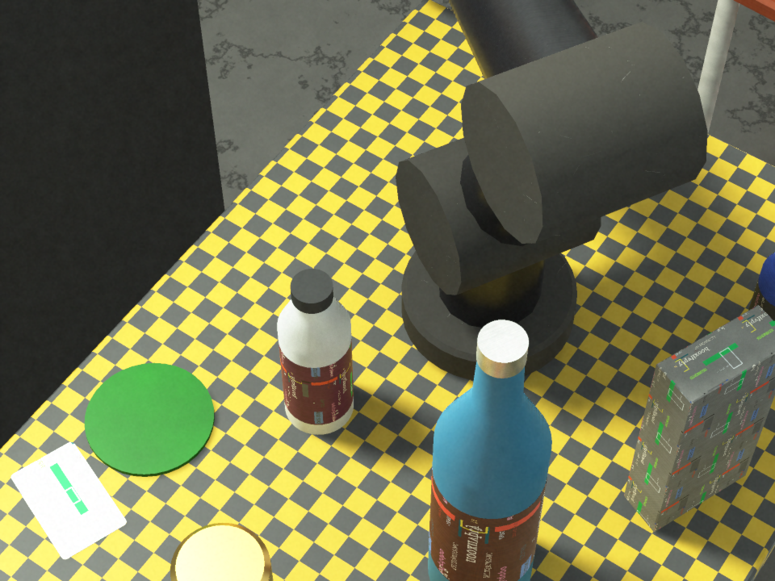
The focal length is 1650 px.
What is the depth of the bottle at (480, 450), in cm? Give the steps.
True size ≈ 7.4 cm
Edges: (433, 448), (550, 454)
Size in pixels = √((550 - 433)² + (454 - 448)²) = 117 px
Distance = focal length · true size / size in pixels = 1650 · 7.4 / 117 = 104.4 cm
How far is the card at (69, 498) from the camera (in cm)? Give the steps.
True size ≈ 5.3 cm
Edges: (38, 519), (98, 480)
Size in pixels = √((98 - 38)² + (519 - 480)²) = 72 px
Distance = focal length · true size / size in pixels = 1650 · 5.3 / 72 = 121.5 cm
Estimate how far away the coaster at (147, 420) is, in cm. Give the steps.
True size ≈ 10.0 cm
Edges: (85, 420), (214, 420)
Size in pixels = 214 - 85 = 129 px
Distance = focal length · true size / size in pixels = 1650 · 10.0 / 129 = 127.9 cm
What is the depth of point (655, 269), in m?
1.364
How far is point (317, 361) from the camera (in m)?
1.188
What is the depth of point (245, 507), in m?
1.237
